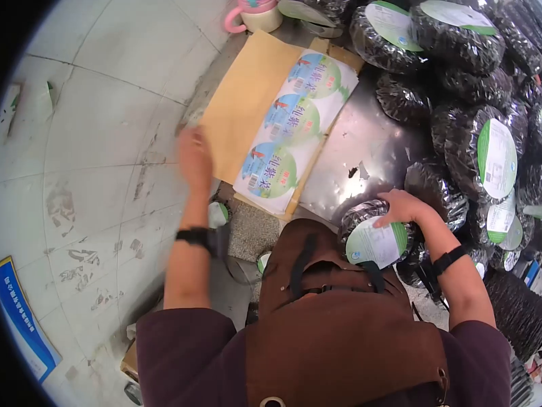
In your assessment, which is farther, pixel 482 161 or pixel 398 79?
pixel 398 79

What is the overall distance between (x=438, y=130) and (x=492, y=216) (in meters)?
0.25

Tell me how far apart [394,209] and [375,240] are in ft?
0.30

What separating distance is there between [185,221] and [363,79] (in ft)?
1.83

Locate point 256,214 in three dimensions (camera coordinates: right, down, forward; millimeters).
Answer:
(-93, 66, 1294)

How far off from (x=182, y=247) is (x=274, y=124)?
1.167 ft

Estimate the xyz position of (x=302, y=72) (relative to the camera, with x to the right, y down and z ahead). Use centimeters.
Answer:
(7.1, -33.8, 45.9)

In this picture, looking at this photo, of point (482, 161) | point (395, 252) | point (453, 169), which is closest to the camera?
point (482, 161)

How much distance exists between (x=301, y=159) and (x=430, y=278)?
39.9 centimetres

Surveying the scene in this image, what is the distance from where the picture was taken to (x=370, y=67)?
44.0 centimetres

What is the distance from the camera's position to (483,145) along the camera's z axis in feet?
0.67

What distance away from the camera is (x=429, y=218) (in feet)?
0.98

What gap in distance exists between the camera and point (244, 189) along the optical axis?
53.7 centimetres

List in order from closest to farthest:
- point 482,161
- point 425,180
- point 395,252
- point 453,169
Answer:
point 482,161, point 453,169, point 425,180, point 395,252

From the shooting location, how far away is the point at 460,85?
0.755 ft

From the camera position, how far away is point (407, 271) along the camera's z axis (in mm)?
453

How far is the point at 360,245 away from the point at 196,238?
35.5cm

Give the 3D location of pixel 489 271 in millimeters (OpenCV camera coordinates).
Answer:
(836, 274, 430)

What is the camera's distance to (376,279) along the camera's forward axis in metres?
0.34

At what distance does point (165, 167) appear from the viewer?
66.7 cm

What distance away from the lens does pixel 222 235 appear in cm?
39.8

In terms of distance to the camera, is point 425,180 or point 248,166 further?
point 248,166
